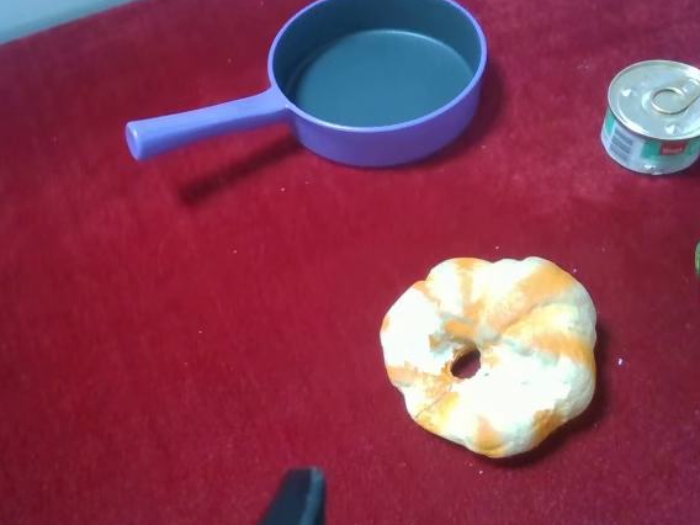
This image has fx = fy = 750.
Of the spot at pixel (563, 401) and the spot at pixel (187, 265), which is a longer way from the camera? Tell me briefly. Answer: The spot at pixel (187, 265), by depth.
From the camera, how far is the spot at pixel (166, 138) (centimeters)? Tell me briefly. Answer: Somewhere near 43.9 centimetres.
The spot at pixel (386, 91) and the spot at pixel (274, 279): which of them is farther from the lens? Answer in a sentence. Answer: The spot at pixel (386, 91) is the farther one.
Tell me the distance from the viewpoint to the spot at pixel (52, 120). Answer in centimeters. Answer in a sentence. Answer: I'd estimate 53.3 centimetres.
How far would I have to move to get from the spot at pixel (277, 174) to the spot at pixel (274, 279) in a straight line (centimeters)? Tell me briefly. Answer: Around 8.2 centimetres, point to point.
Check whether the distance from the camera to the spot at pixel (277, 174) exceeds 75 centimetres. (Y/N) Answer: N
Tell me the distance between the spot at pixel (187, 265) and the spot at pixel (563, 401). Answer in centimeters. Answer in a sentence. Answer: That's roughly 23.0 centimetres.
